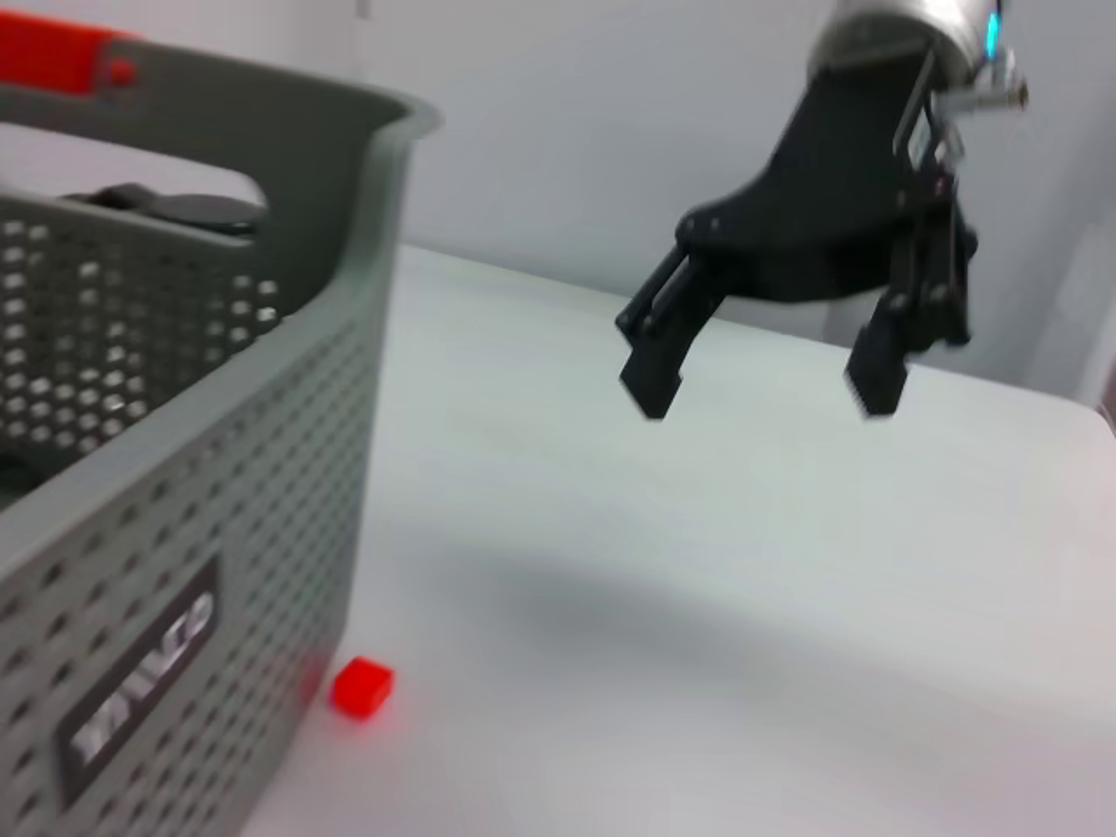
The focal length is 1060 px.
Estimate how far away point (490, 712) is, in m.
0.373
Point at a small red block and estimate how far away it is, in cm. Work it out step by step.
Pixel: (361, 687)
Edge pixels: (347, 714), (373, 663)
Size in pixels = sqrt((373 - 347)**2 + (714 - 663)**2) = 57 px
Actual size ~ 1.8 cm
Distance = focal length * actual size / size in pixels = 1060 * 1.8 / 57 = 33.5 cm
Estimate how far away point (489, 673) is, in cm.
39.0
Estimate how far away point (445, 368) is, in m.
0.638
